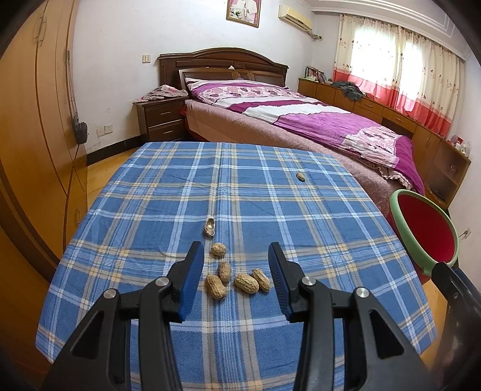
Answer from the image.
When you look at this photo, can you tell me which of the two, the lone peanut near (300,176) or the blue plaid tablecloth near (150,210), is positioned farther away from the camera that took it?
lone peanut
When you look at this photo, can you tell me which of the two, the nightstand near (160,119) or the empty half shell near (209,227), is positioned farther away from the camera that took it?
nightstand
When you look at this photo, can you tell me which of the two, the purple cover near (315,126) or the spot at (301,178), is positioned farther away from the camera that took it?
purple cover near (315,126)
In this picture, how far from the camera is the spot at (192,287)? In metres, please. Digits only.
0.085
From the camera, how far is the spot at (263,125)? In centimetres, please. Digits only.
103.9
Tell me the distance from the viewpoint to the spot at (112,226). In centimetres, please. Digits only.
23.3
